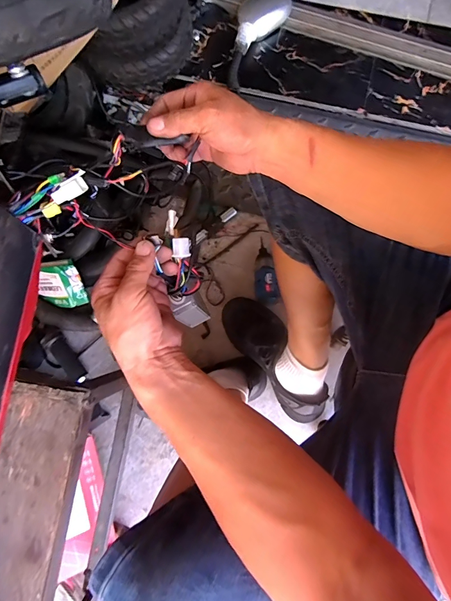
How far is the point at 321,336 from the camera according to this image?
606 millimetres

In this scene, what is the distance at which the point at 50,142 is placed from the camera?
77.3 cm

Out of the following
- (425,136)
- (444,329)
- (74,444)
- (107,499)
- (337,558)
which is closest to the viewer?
(337,558)

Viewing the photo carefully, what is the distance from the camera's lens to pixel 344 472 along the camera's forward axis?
15.80 inches

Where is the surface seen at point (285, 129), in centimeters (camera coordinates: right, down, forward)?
(6.3, -17.8, 36.1)

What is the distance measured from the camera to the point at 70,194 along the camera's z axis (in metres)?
0.343

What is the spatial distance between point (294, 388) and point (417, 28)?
86.4 cm

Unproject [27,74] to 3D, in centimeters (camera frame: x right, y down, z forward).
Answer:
(-21.8, -25.1, 38.3)

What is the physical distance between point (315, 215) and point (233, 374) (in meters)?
0.366

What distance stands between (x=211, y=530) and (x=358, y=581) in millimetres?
119

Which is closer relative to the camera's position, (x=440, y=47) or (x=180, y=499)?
(x=180, y=499)

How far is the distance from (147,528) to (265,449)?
133mm

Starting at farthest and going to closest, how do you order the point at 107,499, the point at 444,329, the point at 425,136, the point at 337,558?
the point at 425,136
the point at 107,499
the point at 444,329
the point at 337,558

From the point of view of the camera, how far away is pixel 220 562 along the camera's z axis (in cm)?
31.0

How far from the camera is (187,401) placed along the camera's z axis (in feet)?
1.128

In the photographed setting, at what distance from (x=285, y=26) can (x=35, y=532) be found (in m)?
1.030

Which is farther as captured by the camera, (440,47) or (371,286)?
(440,47)

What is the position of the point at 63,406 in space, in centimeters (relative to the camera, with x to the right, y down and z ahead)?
(-19.0, 12.2, 44.0)

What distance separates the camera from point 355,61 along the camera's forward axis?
776 millimetres

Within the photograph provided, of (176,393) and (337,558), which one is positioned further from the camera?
(176,393)

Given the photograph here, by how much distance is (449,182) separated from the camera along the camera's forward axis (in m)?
0.329

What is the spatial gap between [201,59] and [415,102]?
49.6 cm

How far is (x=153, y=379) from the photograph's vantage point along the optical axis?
348 mm
